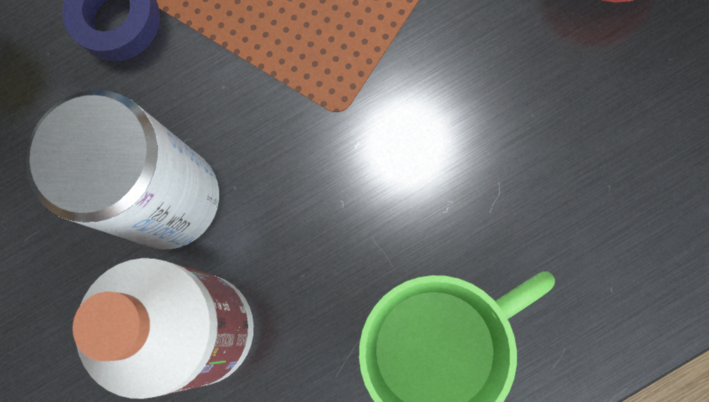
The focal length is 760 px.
Compared with the bottle at 160,328, the mug at 444,341 is farther from the lens by 4.0 in.
Ranking the point at 614,12 and the point at 116,327 by depth, the farther comes out as the point at 614,12.
The bottle at 160,328 and the point at 470,355 are 7.4 in apart.
